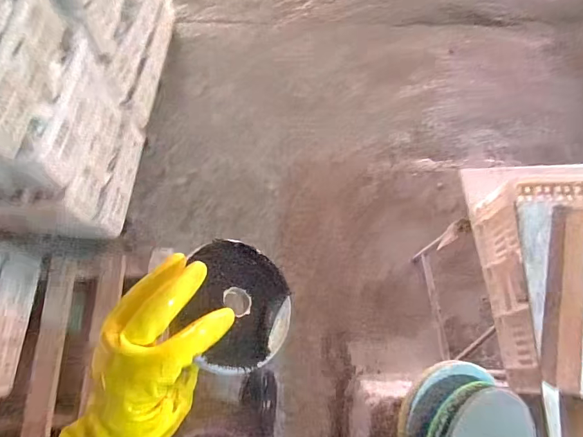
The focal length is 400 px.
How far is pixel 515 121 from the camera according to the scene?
139.3 cm

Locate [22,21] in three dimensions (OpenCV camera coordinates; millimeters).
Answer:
(-485, -356, 723)

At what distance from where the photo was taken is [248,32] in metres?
1.430

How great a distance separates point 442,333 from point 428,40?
3.411 feet

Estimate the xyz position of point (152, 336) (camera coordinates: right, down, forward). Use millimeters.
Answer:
(-105, 89, 302)

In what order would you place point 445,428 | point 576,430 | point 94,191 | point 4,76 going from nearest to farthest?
point 445,428 → point 576,430 → point 4,76 → point 94,191

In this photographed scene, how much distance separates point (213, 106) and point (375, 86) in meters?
0.566

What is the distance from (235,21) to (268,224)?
0.755 m

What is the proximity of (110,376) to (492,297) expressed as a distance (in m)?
0.726

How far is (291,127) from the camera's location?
1.363 meters

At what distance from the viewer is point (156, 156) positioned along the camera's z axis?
1270 millimetres

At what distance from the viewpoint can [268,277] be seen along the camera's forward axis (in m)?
0.387

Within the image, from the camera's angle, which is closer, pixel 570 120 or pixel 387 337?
pixel 387 337

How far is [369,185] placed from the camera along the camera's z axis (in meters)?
1.346

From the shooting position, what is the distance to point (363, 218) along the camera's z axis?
4.263ft

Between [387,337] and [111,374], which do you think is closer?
[111,374]

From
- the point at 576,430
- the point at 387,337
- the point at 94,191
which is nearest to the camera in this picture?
the point at 576,430

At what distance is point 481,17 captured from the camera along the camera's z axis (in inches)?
60.96

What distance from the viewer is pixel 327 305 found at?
1.206 metres

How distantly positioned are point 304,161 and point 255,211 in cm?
23.9

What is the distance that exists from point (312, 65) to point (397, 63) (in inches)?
11.92

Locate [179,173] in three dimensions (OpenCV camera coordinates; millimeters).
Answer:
(-357, -143, 1282)

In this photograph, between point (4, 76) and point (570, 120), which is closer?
point (4, 76)
